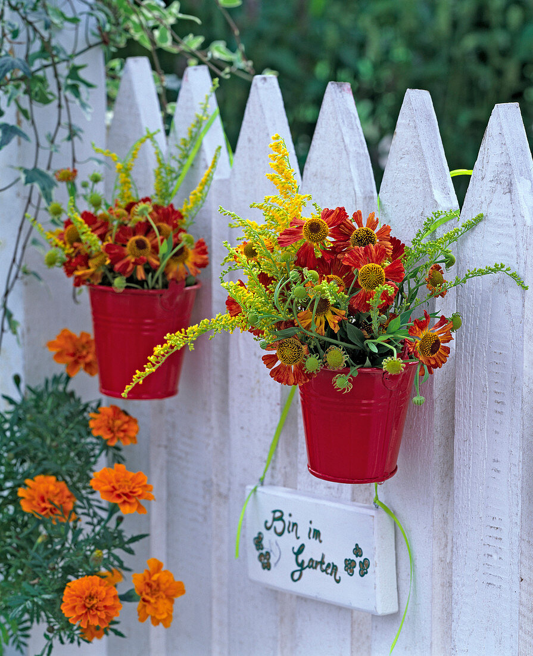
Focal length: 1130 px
(1) In this image, is the flower bouquet in red bucket seen at 339,319 narrower than 20 centimeters? Yes or no?
Solution: no
(2) Measure the width of the red metal bucket seen at 356,424 from the image.
Solution: 10.3 centimeters
(3) Set the gripper width for the green ribbon seen at 267,464: how wide is it?
Solution: 0.4 centimeters
(4) Quick one: depth of the green ribbon seen at 267,464?
Solution: 117.7 centimeters
(5) Say the depth of the red metal bucket seen at 356,424.
Solution: 99.2 centimeters
